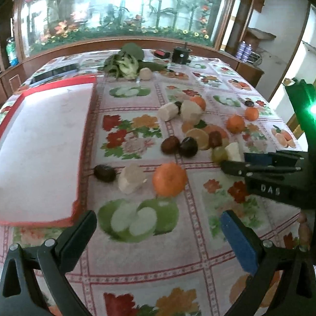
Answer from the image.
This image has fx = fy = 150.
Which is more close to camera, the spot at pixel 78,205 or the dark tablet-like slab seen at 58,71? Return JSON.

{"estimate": "spot at pixel 78,205"}

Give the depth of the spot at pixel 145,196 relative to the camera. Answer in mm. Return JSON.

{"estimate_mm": 162}

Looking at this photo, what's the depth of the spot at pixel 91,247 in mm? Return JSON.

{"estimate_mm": 118}

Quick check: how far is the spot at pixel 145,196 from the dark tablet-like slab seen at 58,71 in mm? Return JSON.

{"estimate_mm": 458}

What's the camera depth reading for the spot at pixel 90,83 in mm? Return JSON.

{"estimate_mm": 276}

